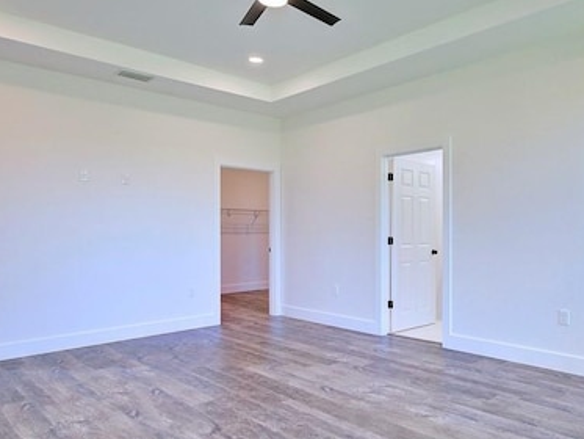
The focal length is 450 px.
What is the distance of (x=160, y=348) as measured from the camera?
5.00 metres

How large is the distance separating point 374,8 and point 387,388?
3.10 meters

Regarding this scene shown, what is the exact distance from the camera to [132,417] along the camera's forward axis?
3.20 metres

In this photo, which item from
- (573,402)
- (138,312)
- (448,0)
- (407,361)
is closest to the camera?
(573,402)

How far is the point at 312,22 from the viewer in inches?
160

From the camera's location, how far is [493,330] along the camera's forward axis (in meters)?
4.05

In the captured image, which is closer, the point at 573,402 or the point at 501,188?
the point at 573,402

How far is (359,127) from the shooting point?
18.3 ft

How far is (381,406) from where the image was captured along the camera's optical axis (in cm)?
308

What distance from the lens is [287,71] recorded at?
5.39 m

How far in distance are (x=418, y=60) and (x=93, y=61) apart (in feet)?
10.4

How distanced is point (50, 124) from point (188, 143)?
1433 millimetres

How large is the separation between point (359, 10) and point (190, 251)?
3582 mm

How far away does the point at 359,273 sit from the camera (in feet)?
18.2

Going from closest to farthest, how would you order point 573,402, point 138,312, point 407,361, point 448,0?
point 573,402 < point 448,0 < point 407,361 < point 138,312

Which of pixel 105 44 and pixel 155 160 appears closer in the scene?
pixel 105 44

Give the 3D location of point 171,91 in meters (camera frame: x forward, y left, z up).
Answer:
(5.70, 1.36, 1.50)

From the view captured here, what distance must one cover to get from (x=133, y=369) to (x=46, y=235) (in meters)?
1.76

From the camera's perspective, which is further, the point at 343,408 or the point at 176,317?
the point at 176,317

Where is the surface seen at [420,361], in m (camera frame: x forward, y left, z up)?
(4.11, -1.24, -1.35)

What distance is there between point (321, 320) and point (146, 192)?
2.69 m

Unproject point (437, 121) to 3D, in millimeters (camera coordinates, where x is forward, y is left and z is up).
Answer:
(4629, -1567, 1047)

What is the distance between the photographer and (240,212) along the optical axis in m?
9.49
